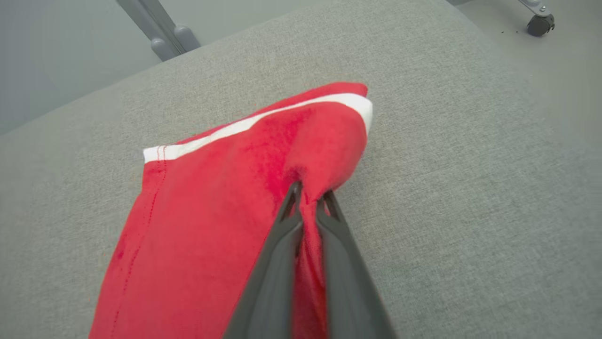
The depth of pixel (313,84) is 224 mm.
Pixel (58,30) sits 461 mm from the camera.
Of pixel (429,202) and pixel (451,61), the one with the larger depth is pixel (451,61).
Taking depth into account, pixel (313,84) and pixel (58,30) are 625 mm apart.
